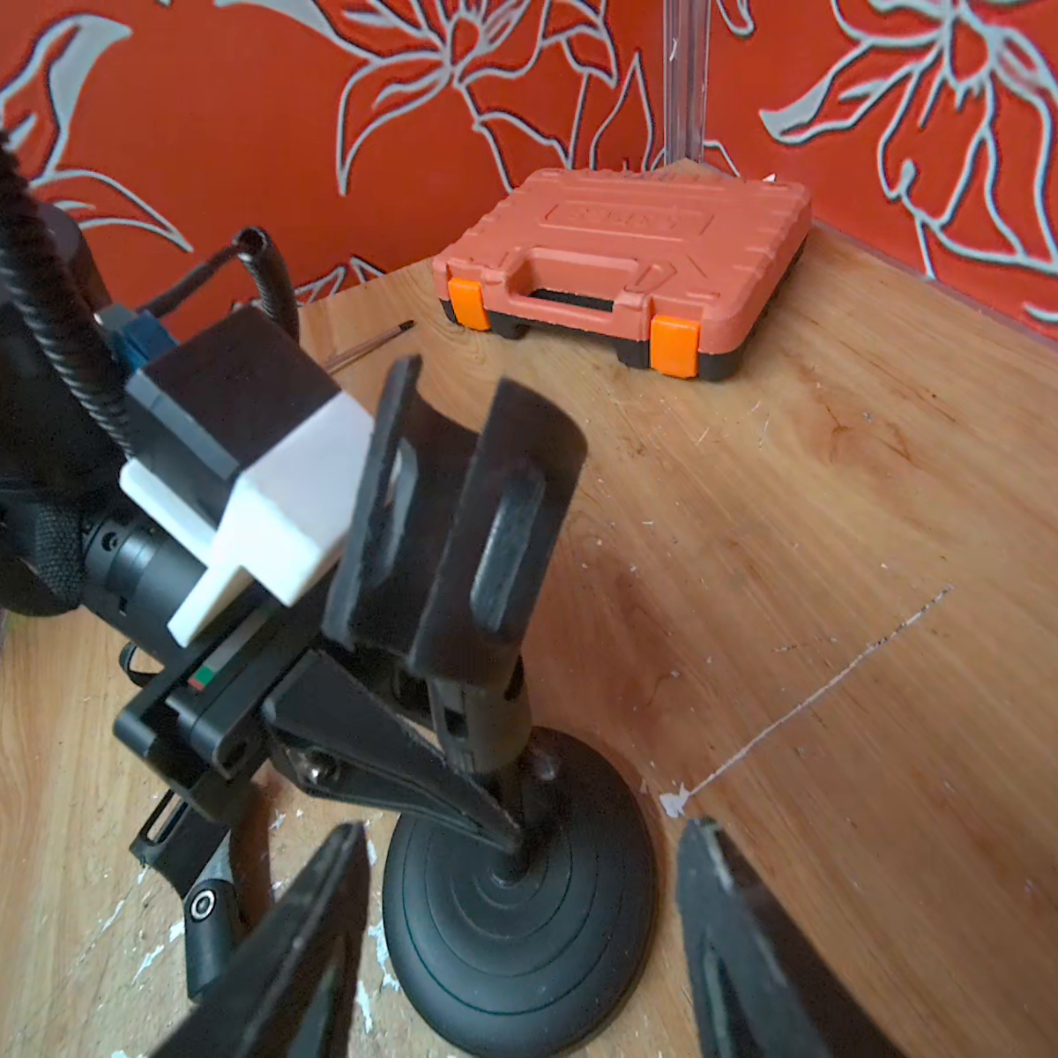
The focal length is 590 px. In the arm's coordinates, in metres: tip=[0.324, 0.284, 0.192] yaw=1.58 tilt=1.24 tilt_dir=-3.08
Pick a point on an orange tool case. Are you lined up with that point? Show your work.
Orange tool case: at (652, 262)
Spot straight below the gripper: (594, 1007)
Error right in the image ≈ 0.076 m
Error up in the image ≈ 0.406 m
Image right, in the arm's axes = (cos(yaw), sin(yaw)) = (cos(1.58), sin(1.58)) = (-0.009, 1.000)
Image up, in the arm's axes = (-sin(yaw), cos(yaw)) = (-1.000, -0.009)
Move = error right × image right + error up × image up = 0.076 × (-0.009, 1.000) + 0.406 × (-1.000, -0.009) = (-0.407, 0.072) m
Goal = tip + move = (0.324, 0.284) + (-0.407, 0.072) = (-0.083, 0.356) m
Length of the move = √((-0.407)² + 0.072²) = 0.413 m
Lined up (within 0.02 m)? 0.413 ≥ 0.02, so no
